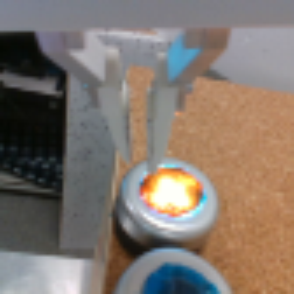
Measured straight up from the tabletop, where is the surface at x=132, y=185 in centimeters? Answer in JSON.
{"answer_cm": 3.7}
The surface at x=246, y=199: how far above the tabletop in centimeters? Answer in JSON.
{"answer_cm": 0.0}
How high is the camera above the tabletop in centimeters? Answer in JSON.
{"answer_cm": 22.2}
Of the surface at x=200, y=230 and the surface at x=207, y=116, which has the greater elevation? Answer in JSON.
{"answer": "surface at x=200, y=230"}
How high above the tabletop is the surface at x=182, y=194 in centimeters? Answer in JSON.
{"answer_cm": 4.2}
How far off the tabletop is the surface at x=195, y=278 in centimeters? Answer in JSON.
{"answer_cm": 4.2}
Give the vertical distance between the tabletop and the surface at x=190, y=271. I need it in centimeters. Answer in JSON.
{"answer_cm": 4.2}
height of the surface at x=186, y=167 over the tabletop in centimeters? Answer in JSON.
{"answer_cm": 3.6}
